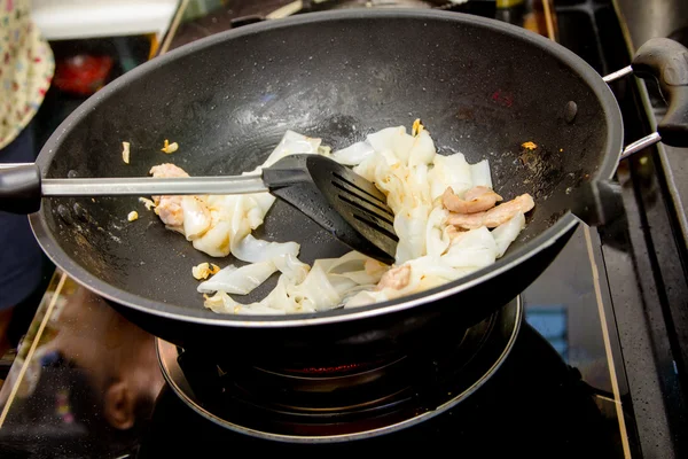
Q: Which is further off, the wok rim or the stove burner?
A: stove burner
Q: The wok rim length in centimeters?
A: 29.4
Q: Please give distance of the stove burner seen at (343, 388) from the wok rim seen at (359, 311). Measure in centimeters.
A: 11.1
